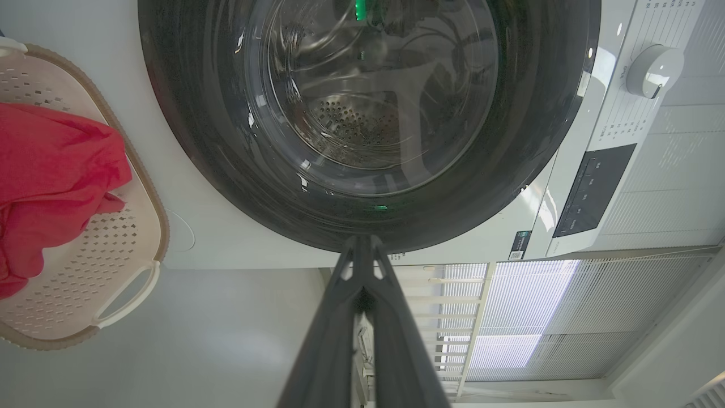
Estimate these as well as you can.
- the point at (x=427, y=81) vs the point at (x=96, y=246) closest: point at (x=427, y=81)
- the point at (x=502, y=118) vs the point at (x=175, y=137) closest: point at (x=502, y=118)
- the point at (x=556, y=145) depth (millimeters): 305
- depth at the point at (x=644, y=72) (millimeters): 281
